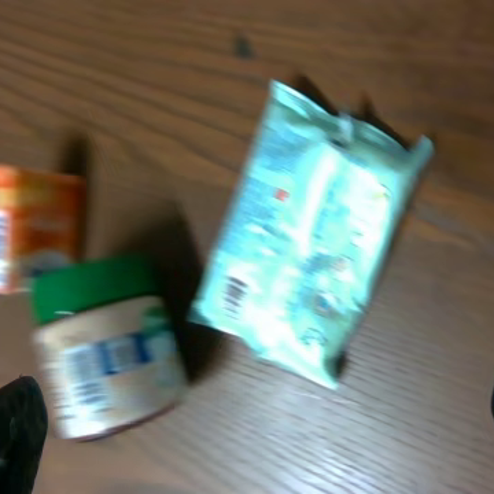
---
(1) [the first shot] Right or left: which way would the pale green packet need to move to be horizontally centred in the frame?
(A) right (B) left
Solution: B
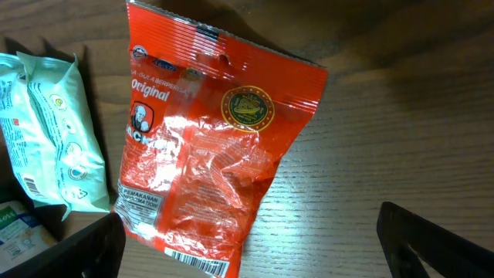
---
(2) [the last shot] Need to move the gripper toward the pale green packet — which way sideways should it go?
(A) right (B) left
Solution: B
